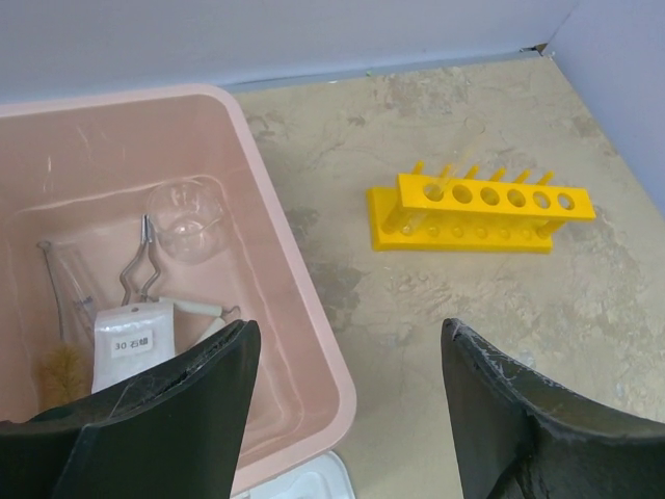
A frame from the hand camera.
(1) Image-frame direction for moving the white packet near (134, 326) into line with the gripper: left or right? Format: JSON
Solution: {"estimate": "right"}
(2) To line up with the pink tub near (46, 168), should the gripper slide right or left? Format: JSON
Solution: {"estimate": "left"}
(3) In this photo, would you say the white packet near (134, 326) is down or up from the pink tub near (46, 168)? Format: JSON
Solution: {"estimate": "down"}
